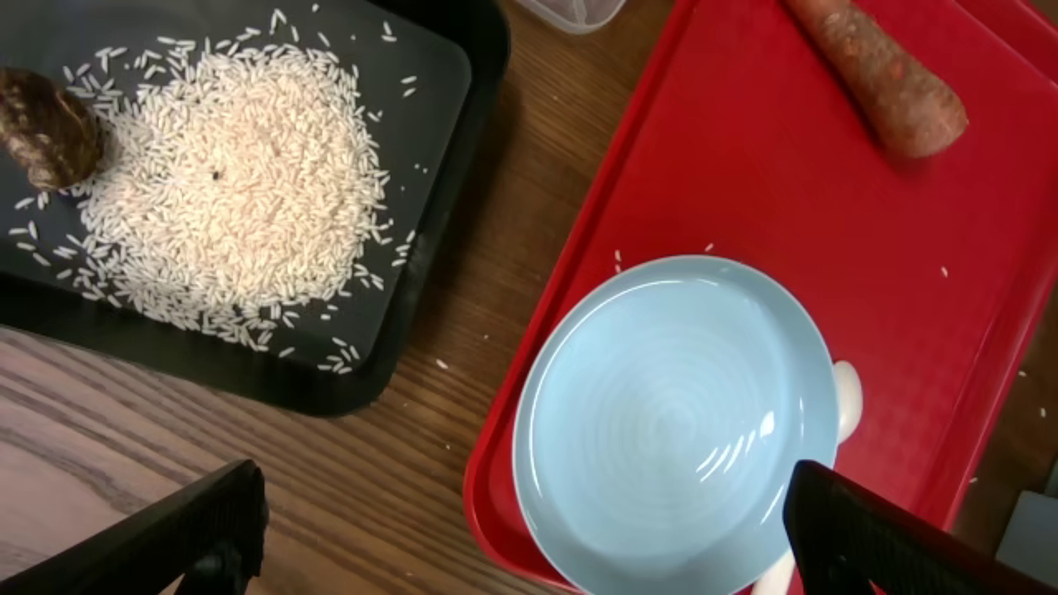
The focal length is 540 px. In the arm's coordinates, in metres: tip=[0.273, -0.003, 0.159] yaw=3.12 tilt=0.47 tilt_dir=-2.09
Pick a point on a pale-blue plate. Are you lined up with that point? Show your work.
Pale-blue plate: pixel (678, 405)
Where the gripper would land: (444, 352)
Error right in the picture ~ 0.126 m
Error up in the picture ~ -0.032 m
Picture right, in the arm's axes = (cos(yaw), sin(yaw)) = (cos(3.12), sin(3.12)) = (-1.000, 0.022)
Picture up, in the arm's axes = (-sin(yaw), cos(yaw)) = (-0.022, -1.000)
Move = error right * picture right + error up * picture up = 0.126 * (-1.000, 0.022) + (-0.032) * (-0.022, -1.000) = (-0.125, 0.035) m
Goal = tip + move = (0.273, -0.003) + (-0.125, 0.035) = (0.148, 0.032) m
Length of the move = sqrt((-0.125)**2 + 0.035**2) = 0.130 m
Lined up (within 0.02 m)? 0.130 >= 0.02, so no
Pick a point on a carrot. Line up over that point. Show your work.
Carrot: pixel (913, 106)
Where the gripper would land: (444, 352)
Error right in the picture ~ 0.240 m
Error up in the picture ~ 0.128 m
Picture right, in the arm's axes = (cos(yaw), sin(yaw)) = (cos(3.12), sin(3.12)) = (-1.000, 0.022)
Picture up, in the arm's axes = (-sin(yaw), cos(yaw)) = (-0.022, -1.000)
Move = error right * picture right + error up * picture up = 0.240 * (-1.000, 0.022) + 0.128 * (-0.022, -1.000) = (-0.243, -0.123) m
Goal = tip + move = (0.273, -0.003) + (-0.243, -0.123) = (0.030, -0.126) m
Length of the move = sqrt((-0.243)**2 + (-0.123)**2) = 0.272 m
Lined up already (within 0.02 m)? 0.272 >= 0.02, so no
